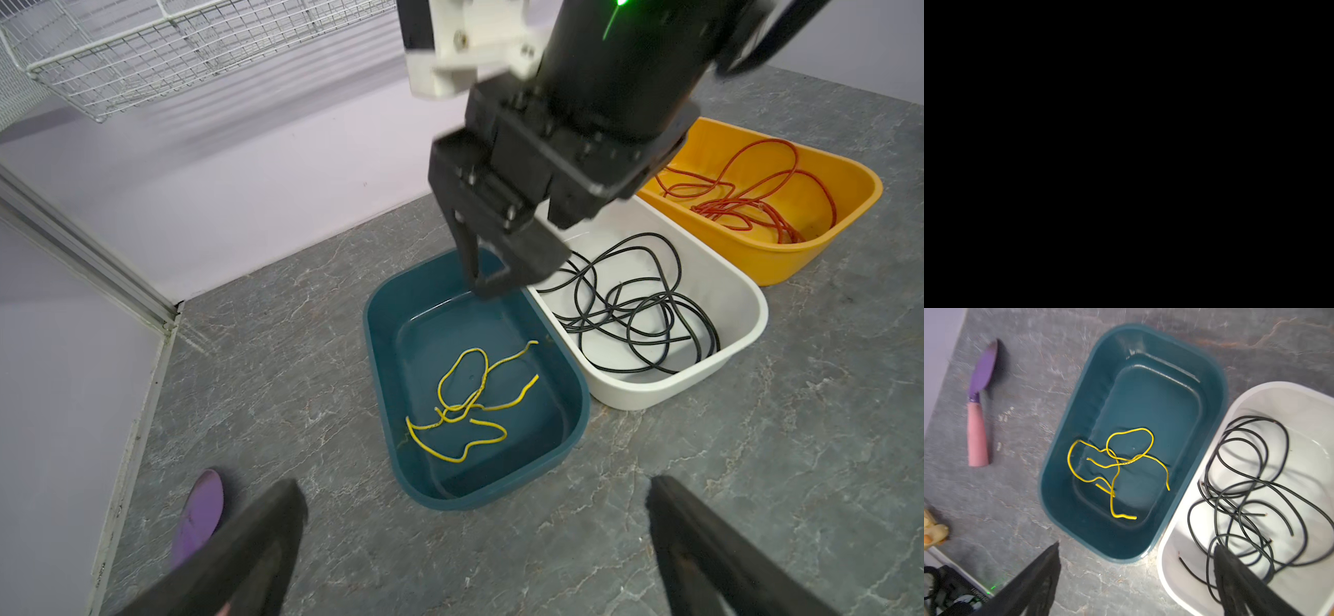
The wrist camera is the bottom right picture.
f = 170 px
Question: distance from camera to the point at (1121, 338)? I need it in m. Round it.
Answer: Somewhere near 0.20 m.

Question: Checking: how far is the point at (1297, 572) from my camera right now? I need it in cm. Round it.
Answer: 19 cm.

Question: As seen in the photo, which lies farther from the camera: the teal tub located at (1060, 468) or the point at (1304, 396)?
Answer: Looks like the teal tub located at (1060, 468).

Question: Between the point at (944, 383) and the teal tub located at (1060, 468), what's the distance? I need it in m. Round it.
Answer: Somewhere around 0.31 m.

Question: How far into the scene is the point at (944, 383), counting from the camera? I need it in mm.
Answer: Close to 344 mm.

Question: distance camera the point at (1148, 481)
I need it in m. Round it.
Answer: The point at (1148, 481) sits about 0.26 m away.

